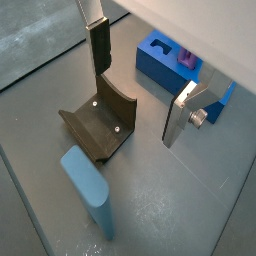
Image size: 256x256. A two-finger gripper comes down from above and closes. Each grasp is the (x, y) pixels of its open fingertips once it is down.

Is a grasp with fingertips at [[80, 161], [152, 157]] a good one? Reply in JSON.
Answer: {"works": false, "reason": "finger_hits_object"}

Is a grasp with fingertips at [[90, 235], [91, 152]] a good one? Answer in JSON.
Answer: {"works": true}

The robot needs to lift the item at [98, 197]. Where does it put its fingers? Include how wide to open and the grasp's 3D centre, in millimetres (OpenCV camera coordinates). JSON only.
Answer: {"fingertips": [[73, 211], [105, 171]], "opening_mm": 43, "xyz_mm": [-36, 49, 164]}

